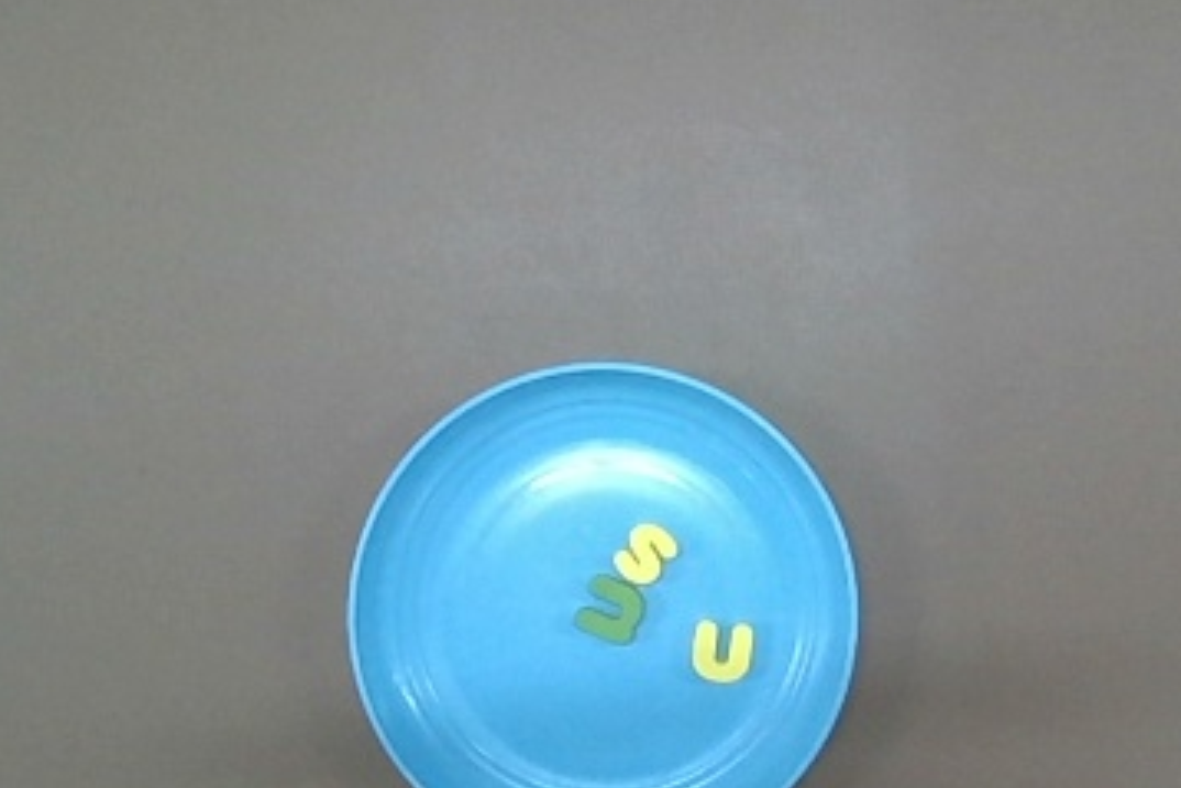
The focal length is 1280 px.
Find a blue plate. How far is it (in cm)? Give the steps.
Pixel: (608, 605)
Endpoints: (348, 618), (856, 618)
Size in the image = 856 - 348 = 508 px
Real size ~ 19.8 cm
Distance = focal length * real size / size in the image = 1280 * 19.8 / 508 = 49.9 cm
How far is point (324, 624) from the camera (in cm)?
51.6
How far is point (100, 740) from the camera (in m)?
0.513
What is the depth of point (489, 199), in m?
0.518
